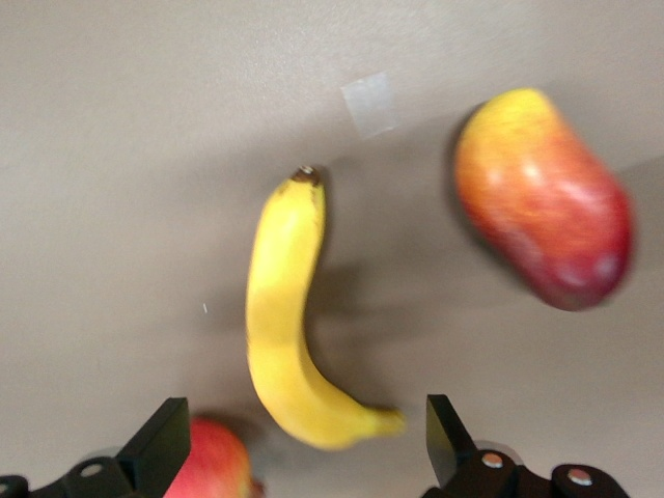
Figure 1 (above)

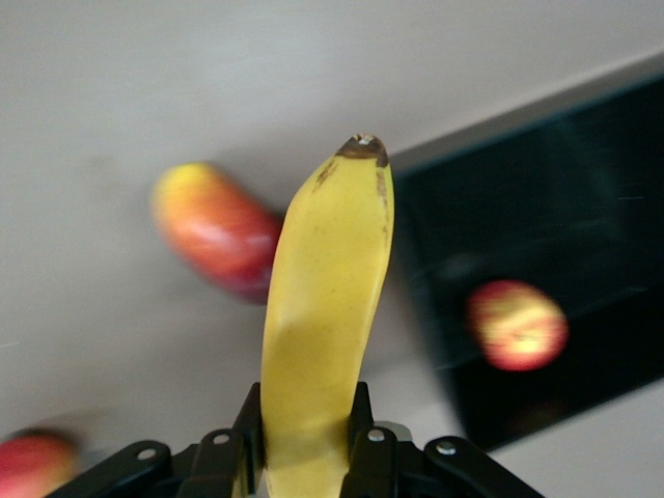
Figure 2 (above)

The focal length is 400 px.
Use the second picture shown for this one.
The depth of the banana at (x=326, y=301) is 122mm.
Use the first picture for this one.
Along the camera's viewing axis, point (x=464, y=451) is 114mm out.
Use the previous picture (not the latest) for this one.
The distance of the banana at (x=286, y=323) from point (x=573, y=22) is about 212mm.
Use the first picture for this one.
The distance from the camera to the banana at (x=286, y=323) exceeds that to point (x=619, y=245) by 41mm.
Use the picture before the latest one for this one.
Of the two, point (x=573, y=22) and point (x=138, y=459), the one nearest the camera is point (x=138, y=459).
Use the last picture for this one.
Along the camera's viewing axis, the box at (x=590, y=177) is 358mm out.
